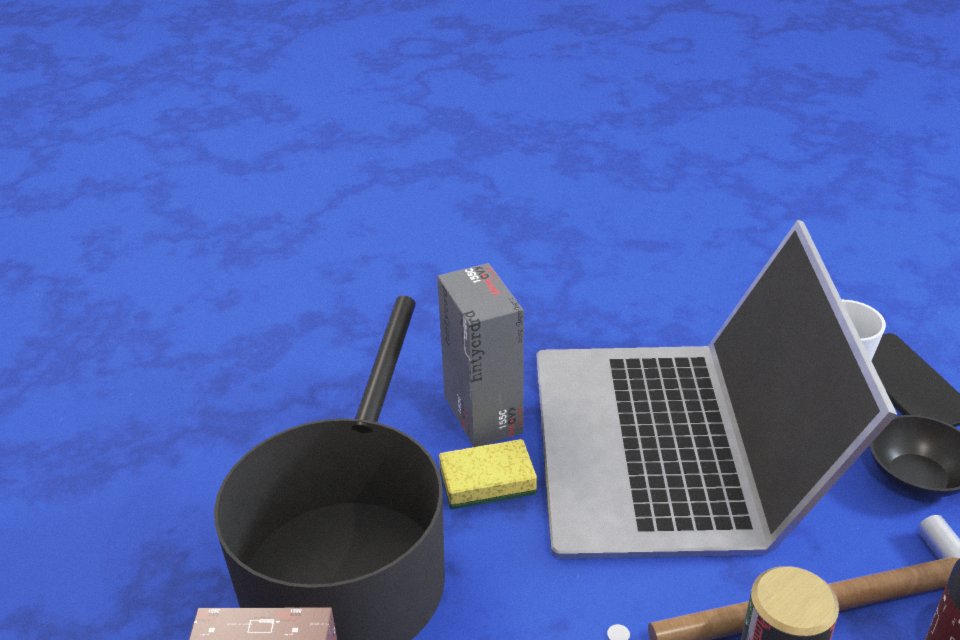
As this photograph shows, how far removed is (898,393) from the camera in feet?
3.77

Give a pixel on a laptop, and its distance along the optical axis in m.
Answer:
[711, 424], 1.111 m

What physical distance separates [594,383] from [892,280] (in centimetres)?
45.8

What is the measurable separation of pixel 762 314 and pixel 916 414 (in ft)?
0.66

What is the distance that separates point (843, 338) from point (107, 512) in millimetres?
749

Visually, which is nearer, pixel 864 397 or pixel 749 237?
pixel 864 397

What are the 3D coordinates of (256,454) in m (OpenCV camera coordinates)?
(-0.208, 0.125, 0.956)

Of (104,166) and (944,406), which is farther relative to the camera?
(104,166)

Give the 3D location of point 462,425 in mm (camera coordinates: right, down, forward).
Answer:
(-19, 116, 1131)

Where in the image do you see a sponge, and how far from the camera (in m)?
(487, 474), 1.041 m

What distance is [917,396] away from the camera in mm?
1146

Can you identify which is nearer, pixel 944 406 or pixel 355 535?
pixel 355 535

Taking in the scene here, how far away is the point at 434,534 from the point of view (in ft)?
2.89

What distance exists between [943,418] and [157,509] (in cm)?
84.2

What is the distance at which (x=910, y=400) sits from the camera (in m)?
1.14

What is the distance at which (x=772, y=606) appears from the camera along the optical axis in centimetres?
78.9

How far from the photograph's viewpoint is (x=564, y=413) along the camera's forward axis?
1.13m

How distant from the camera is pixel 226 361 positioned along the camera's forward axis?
123.9cm

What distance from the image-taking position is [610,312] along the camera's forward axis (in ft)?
4.26
